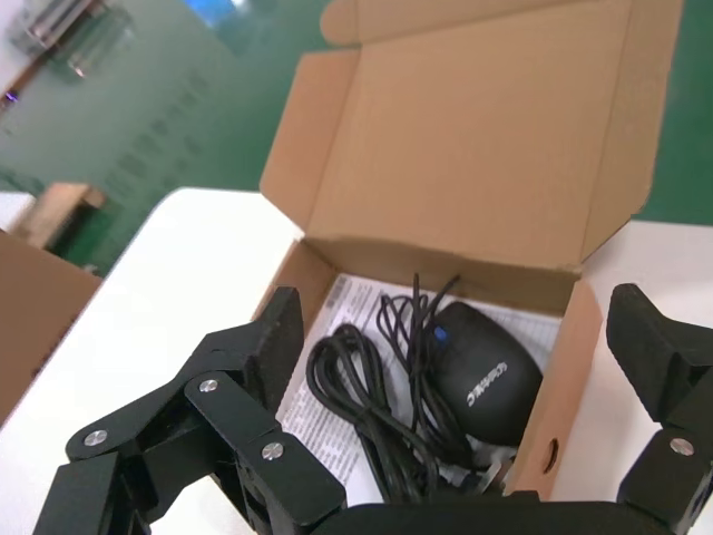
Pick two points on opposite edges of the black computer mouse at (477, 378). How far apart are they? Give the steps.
Actual size ≈ 5.0 cm
Edges: (446, 401), (523, 347)
Size in the image = sqrt((523 - 446)^2 + (401 - 347)^2) = 94 px
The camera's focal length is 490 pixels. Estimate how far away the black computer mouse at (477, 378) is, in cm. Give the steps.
Depth = focal length * actual size / size in the image = 490 * 5.0 / 94 = 26.1 cm
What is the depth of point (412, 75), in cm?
36.3
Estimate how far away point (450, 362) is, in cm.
26.7
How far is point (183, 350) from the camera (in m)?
0.46
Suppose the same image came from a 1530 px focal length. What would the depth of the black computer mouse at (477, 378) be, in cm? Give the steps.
Depth = focal length * actual size / size in the image = 1530 * 5.0 / 94 = 81.4 cm
